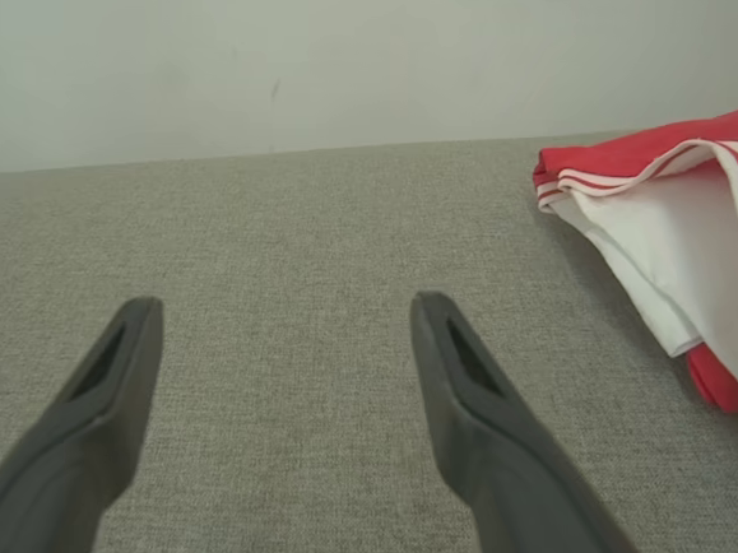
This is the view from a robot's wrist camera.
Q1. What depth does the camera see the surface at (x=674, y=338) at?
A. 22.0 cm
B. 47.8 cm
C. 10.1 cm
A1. A.

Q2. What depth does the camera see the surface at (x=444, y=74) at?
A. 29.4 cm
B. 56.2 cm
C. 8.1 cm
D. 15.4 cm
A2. B.

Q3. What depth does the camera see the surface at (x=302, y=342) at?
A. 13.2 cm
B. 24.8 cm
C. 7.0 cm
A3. B.

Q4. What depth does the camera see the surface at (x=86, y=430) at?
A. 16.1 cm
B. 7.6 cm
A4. B.

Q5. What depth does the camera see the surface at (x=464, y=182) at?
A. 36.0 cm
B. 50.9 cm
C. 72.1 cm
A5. A.

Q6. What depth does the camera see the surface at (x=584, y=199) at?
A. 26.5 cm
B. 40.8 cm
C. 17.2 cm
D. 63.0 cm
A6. A.

